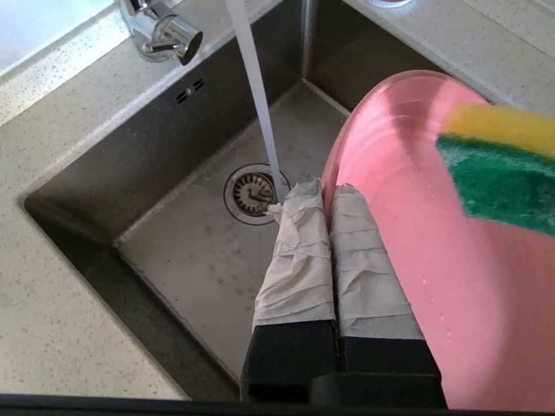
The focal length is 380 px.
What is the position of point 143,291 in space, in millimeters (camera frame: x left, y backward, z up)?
(187, -524, -116)

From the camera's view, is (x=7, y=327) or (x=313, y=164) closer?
(x=7, y=327)

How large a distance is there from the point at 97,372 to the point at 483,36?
61.2 cm

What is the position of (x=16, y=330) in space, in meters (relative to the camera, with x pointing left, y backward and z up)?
(0.247, -0.353, -0.116)

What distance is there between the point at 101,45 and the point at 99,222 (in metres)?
0.231

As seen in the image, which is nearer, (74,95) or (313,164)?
(74,95)

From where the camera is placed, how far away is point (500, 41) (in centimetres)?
50.0

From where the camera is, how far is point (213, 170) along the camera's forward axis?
2.076ft

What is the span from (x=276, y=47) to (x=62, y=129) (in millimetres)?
328

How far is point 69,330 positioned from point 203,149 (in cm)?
33.6

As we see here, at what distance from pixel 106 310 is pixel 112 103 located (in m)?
0.241

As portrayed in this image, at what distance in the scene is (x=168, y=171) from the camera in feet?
1.867

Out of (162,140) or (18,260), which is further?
(162,140)

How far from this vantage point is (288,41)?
593mm

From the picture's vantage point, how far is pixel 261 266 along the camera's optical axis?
56.6 centimetres

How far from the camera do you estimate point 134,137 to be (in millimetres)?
478

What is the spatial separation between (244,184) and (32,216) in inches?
11.95

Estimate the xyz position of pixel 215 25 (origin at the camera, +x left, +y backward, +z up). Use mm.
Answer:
(83, -506, 247)

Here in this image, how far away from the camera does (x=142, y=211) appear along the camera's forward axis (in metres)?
0.584

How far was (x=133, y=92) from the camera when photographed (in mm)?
455

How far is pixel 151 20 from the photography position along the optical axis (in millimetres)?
406
